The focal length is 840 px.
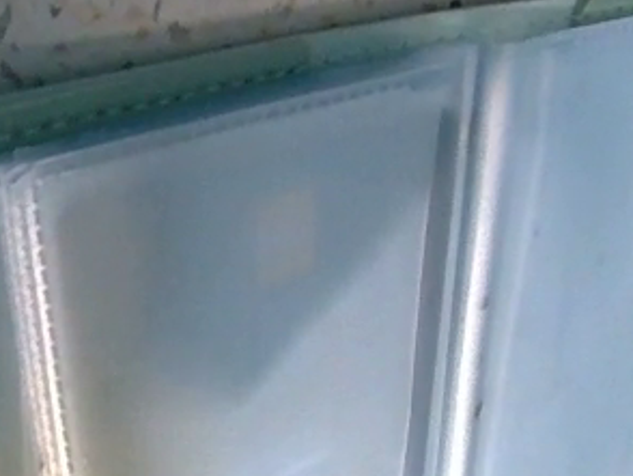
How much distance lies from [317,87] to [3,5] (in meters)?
0.037

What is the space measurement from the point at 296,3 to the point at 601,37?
49 millimetres

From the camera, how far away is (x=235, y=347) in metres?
0.101

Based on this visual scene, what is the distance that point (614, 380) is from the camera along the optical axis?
0.520 feet

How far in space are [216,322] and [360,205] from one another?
2.3cm

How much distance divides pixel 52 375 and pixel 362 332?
0.144 ft

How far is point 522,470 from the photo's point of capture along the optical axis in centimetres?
15.1

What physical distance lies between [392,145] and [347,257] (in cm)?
1.5

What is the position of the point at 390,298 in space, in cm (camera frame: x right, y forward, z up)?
(1.0, 11.6, -0.8)

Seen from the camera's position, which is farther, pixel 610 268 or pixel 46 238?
pixel 610 268

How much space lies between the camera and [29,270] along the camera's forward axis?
0.081 meters

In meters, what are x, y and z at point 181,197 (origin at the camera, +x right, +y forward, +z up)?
(-0.015, 0.090, 0.004)

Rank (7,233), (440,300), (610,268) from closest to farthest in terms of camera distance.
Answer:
(7,233), (440,300), (610,268)

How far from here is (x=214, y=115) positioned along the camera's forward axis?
0.090 metres

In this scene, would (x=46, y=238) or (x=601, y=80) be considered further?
(x=601, y=80)

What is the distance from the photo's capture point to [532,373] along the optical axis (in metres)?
0.143

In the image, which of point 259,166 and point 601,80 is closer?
point 259,166

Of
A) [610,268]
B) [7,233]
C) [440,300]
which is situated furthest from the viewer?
[610,268]

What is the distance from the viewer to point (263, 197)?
0.097 meters

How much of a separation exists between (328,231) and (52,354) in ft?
0.121

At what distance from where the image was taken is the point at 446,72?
108 mm

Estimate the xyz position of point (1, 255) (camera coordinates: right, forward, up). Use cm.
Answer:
(-3.1, 7.9, -0.2)

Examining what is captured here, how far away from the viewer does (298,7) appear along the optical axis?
0.098m
